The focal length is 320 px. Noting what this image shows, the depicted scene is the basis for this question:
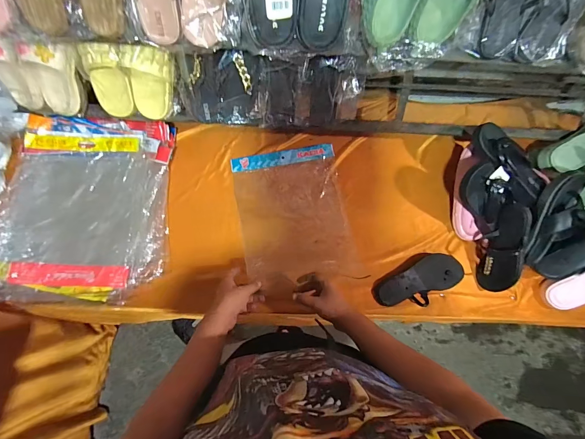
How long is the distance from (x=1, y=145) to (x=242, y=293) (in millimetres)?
803

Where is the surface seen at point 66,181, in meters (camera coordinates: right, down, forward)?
(-0.580, -0.098, 0.814)

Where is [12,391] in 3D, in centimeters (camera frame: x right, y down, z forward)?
(-75.1, 46.2, 84.9)

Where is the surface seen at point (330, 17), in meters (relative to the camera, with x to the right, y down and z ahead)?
(0.066, -0.351, 0.549)

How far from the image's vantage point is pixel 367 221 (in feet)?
2.86

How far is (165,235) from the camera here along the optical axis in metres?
0.83

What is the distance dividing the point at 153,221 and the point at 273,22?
54.7 centimetres

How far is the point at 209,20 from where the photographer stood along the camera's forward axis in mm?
552

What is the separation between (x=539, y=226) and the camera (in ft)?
2.44

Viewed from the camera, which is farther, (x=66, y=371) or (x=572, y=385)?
(x=572, y=385)

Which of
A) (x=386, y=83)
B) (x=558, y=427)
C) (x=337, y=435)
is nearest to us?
(x=337, y=435)

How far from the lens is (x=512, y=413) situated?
1322 mm

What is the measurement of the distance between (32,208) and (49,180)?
0.261 feet

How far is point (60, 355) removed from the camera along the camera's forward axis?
40.08 inches

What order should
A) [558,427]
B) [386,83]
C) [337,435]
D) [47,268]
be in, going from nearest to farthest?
[337,435] < [47,268] < [386,83] < [558,427]

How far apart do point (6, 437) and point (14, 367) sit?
0.18 m

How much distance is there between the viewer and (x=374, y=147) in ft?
3.04

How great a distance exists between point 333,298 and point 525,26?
0.63 meters

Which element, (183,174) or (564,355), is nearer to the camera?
(183,174)

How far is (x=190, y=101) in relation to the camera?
0.77m

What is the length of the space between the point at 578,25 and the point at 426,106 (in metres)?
0.40

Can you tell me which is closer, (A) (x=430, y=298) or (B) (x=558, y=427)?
(A) (x=430, y=298)

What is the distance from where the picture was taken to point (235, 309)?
61.1 cm
